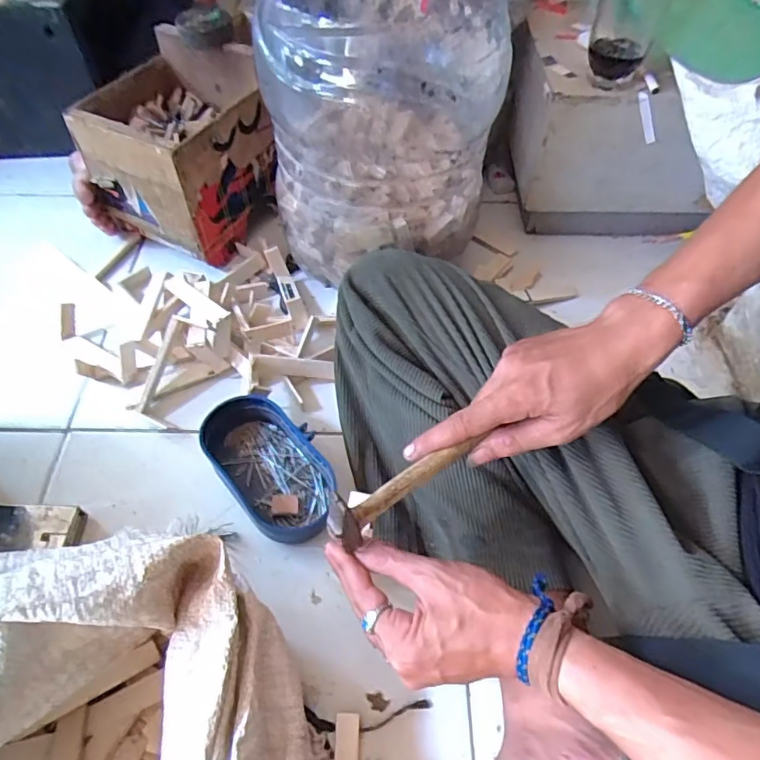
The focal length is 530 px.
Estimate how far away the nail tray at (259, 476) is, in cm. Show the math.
Opposite edges: (222, 402), (320, 533)
Real size ~ 15.8 cm
Size in the image = sqrt((320 - 222)**2 + (533 - 402)**2) = 164 px
Depth = focal length * real size / size in the image = 530 * 15.8 / 164 = 51.1 cm
